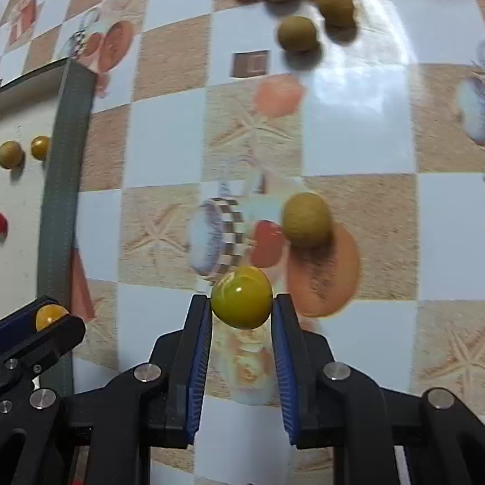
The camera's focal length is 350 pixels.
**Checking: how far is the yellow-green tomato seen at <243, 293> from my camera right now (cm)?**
Approximately 11.2 centimeters

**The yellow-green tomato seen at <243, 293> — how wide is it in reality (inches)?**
Approximately 0.8 inches

